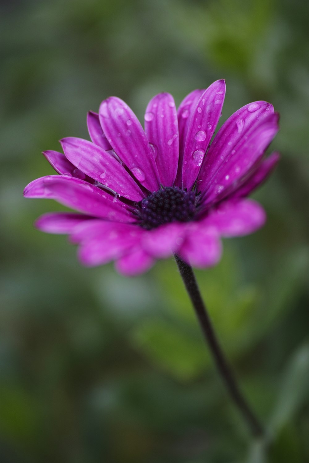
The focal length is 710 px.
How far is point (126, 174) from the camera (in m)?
0.163
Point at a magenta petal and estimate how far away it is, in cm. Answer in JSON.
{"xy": [201, 130], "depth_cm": 15.4}
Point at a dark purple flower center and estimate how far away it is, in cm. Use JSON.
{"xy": [166, 207], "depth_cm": 16.2}
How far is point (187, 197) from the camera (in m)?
0.165
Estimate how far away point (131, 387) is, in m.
0.214
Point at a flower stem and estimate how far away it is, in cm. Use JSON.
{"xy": [216, 347], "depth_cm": 15.7}
